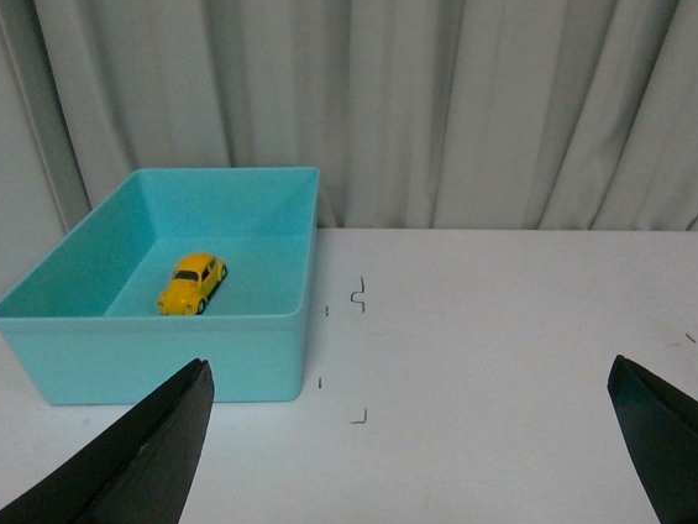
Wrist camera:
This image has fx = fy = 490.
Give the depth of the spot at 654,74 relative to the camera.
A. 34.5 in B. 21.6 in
B
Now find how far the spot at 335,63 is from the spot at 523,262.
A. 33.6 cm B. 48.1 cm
A
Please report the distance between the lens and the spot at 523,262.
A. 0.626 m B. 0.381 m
A
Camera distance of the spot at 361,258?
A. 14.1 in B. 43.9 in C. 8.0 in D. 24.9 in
D
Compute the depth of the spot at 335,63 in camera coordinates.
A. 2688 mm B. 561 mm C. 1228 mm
B
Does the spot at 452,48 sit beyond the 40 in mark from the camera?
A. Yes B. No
B
